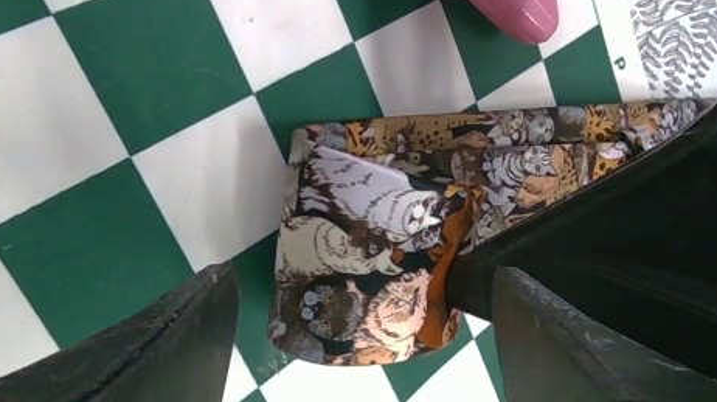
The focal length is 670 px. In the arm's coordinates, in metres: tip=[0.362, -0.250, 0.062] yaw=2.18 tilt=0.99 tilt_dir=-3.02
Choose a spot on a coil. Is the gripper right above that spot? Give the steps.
Coil: at (370, 238)
Where the gripper would land: (324, 273)
Offset right in the image ≈ 0.009 m
Offset up in the image ≈ 0.009 m
Image right, in the arm's axes = (cos(yaw), sin(yaw)) = (cos(2.18), sin(2.18)) = (-0.572, 0.820)
Image up, in the arm's axes = (-sin(yaw), cos(yaw)) = (-0.820, -0.572)
Move = offset right · image right + offset up · image up = 0.009 · (-0.572, 0.820) + 0.009 · (-0.820, -0.572) = (-0.013, 0.002) m
New position = tip + move = (0.362, -0.250) + (-0.013, 0.002) = (0.349, -0.248) m
Distance to move = √((-0.013)² + 0.002²) = 0.013 m
Lined up (within 0.02 m)? 0.013 < 0.02, so yes
